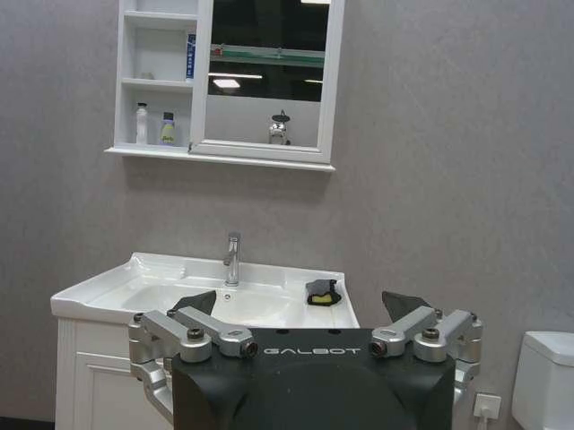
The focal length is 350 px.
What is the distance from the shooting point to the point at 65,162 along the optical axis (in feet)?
4.36

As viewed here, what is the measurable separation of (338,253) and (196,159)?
1.990 feet

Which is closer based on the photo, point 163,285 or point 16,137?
point 163,285

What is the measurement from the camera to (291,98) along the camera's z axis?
1166 millimetres

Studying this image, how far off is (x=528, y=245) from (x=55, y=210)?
70.01 inches

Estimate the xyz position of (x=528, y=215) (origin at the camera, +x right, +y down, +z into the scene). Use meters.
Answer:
(0.876, -0.007, 1.235)

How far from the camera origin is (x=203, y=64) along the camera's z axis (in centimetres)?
115.0

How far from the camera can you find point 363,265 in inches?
50.97

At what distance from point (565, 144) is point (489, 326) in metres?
0.69

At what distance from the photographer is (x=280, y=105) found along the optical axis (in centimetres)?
117.2

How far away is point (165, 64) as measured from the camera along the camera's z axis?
1.25 metres

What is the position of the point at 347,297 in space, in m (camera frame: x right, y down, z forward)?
(0.205, 0.256, 1.109)

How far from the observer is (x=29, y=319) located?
1406 millimetres

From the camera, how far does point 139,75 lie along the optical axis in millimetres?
1262

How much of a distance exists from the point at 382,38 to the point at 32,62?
1.29m

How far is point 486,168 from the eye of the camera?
1230mm

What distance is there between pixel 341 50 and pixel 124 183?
93.1 centimetres

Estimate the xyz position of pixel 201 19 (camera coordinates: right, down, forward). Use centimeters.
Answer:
(-26.7, -65.0, 113.6)

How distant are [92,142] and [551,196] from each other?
168.1 centimetres

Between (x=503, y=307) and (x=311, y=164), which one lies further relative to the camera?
(x=503, y=307)
